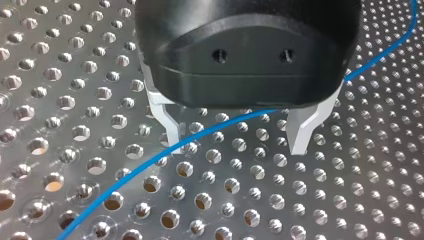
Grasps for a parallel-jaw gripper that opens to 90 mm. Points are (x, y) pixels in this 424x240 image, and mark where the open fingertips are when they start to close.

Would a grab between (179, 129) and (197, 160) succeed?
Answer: Yes

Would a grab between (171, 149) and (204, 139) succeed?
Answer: No

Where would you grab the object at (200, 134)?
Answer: [[176, 125], [201, 163]]

